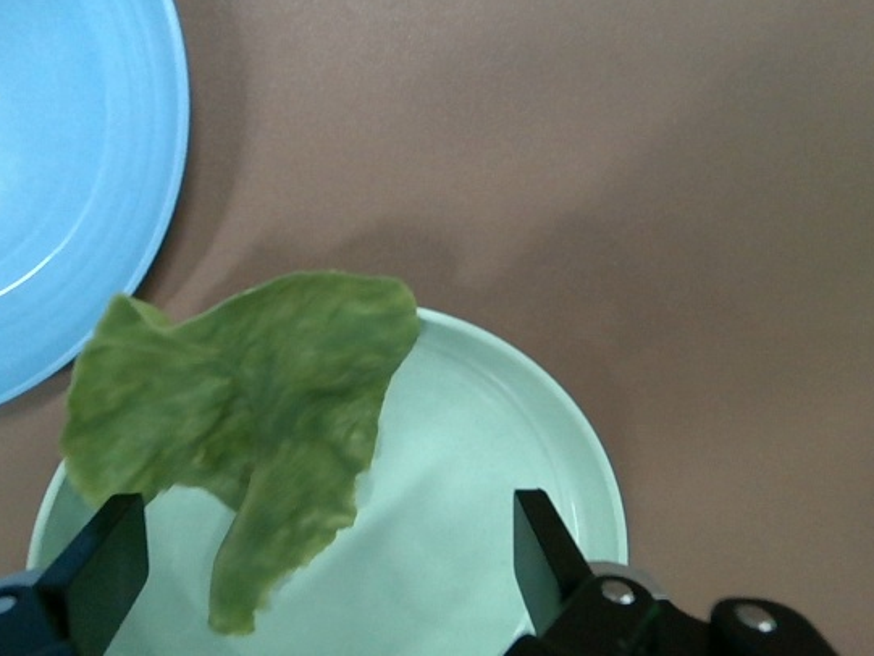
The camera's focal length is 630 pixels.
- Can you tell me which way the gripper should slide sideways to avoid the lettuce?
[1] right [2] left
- 1
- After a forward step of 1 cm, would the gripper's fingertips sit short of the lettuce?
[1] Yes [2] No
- 1
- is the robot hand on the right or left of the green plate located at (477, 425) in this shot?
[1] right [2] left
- 2
